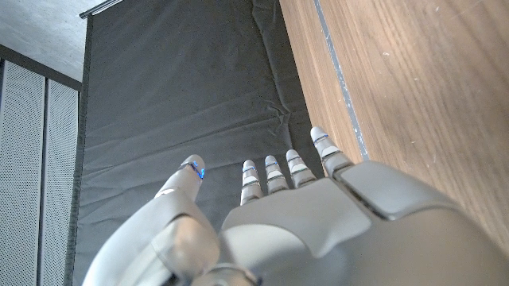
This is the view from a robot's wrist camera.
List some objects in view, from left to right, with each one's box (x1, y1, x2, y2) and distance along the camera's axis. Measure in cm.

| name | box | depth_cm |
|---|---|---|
| grey perforated panel | [41, 80, 78, 285] | 121.6 |
| black fabric curtain | [68, 0, 323, 284] | 66.0 |

